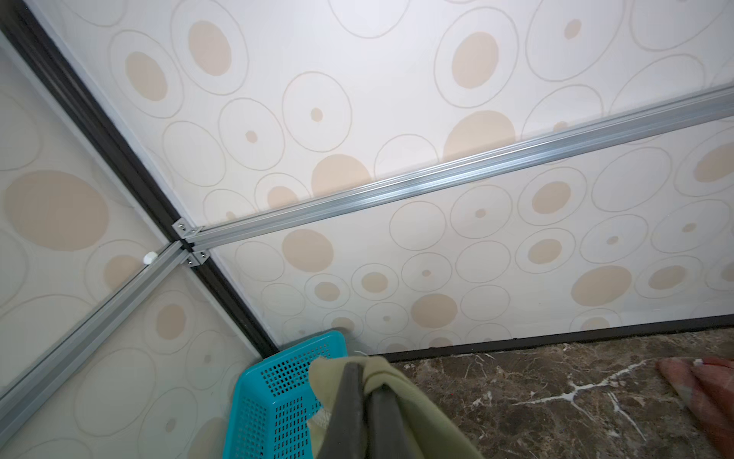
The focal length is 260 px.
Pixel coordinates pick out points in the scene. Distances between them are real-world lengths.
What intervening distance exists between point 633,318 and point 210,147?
0.892 meters

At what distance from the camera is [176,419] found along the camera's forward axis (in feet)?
1.457

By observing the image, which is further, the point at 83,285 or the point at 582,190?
the point at 582,190

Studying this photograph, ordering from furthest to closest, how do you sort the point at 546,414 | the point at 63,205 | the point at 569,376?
the point at 569,376
the point at 546,414
the point at 63,205

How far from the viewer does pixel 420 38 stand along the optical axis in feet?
1.086

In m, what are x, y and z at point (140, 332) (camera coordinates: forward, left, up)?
(0.414, 0.362, -0.155)

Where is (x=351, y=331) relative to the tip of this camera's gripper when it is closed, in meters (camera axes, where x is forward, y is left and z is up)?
(0.549, 0.031, -0.187)

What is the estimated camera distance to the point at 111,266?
1.287ft

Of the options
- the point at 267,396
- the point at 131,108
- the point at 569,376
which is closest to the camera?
the point at 131,108

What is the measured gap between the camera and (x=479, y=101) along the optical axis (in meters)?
0.363

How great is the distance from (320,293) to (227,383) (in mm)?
269

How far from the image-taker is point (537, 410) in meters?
0.473

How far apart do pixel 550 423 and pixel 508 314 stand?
18.9cm

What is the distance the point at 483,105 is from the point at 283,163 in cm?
31.6

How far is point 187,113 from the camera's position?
396mm

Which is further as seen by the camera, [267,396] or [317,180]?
[267,396]

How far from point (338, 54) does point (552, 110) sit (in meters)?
0.308

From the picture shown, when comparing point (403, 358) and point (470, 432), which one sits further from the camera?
point (403, 358)

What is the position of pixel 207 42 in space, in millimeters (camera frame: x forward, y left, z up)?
(349, 213, 237)

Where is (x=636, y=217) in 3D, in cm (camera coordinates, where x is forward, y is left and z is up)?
(43.4, -46.0, 1.9)

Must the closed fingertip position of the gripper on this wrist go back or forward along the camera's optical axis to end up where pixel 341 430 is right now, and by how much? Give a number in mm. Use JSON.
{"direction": "back", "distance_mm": 30}

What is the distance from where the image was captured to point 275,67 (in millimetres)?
358

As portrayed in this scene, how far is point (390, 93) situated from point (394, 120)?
0.112ft

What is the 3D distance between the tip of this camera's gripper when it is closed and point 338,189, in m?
0.371

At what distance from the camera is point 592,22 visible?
12.34 inches

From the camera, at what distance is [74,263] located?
0.354 m

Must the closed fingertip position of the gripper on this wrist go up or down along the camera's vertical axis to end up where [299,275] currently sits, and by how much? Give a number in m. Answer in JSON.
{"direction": "down", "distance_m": 0.042}
